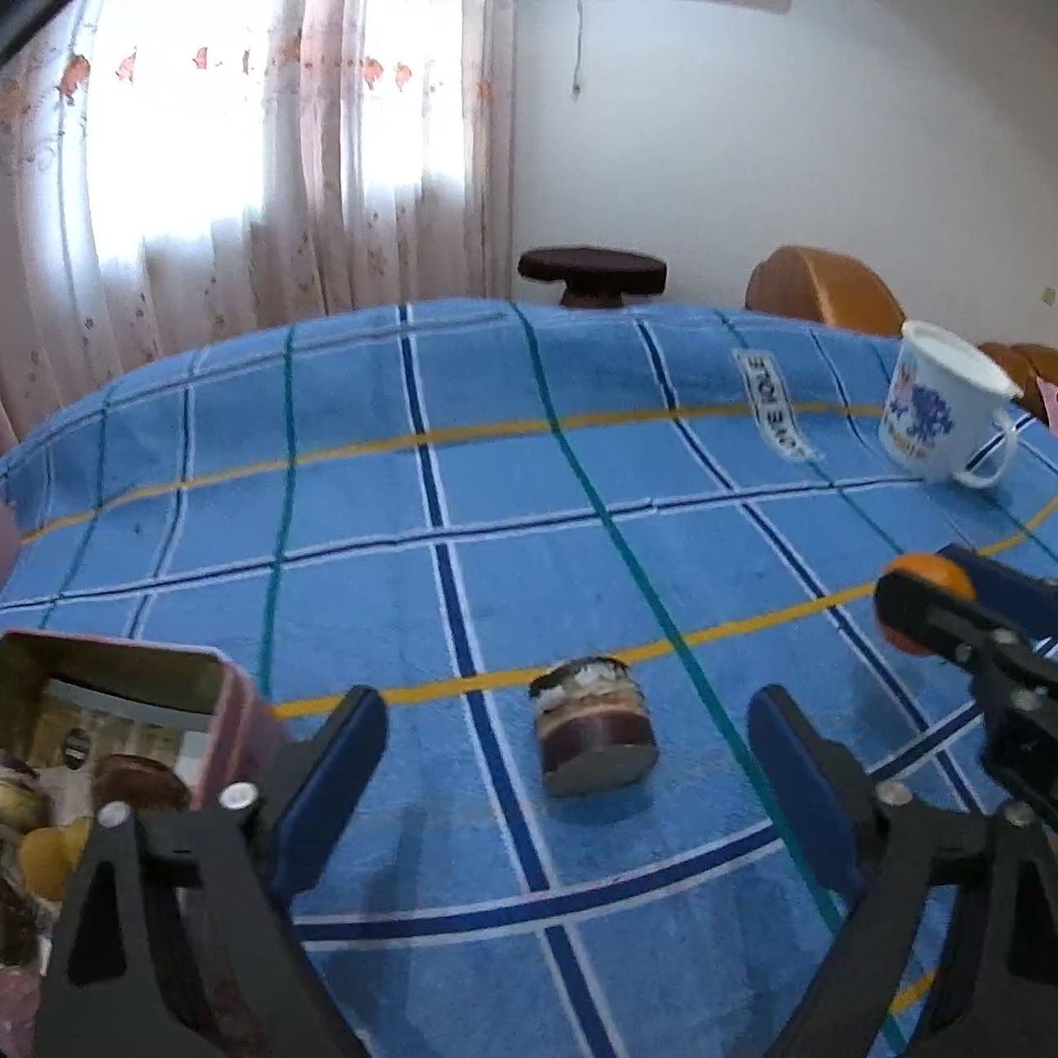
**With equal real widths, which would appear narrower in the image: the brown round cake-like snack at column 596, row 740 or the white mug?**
the white mug

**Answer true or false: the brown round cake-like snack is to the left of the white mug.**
true

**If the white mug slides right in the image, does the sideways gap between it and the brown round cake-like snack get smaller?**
no

